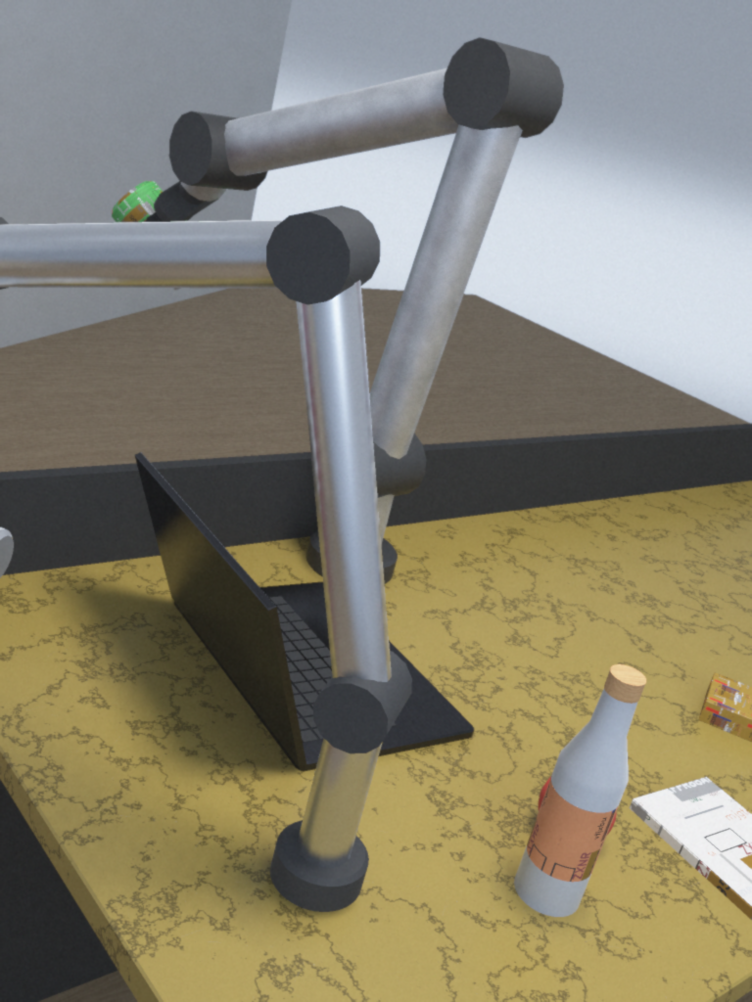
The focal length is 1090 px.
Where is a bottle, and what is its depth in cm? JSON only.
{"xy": [581, 801], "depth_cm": 89.8}
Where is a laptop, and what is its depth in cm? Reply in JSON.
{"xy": [258, 640], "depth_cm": 99.5}
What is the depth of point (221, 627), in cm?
110.3
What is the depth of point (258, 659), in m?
1.017
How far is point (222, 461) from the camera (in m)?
1.379
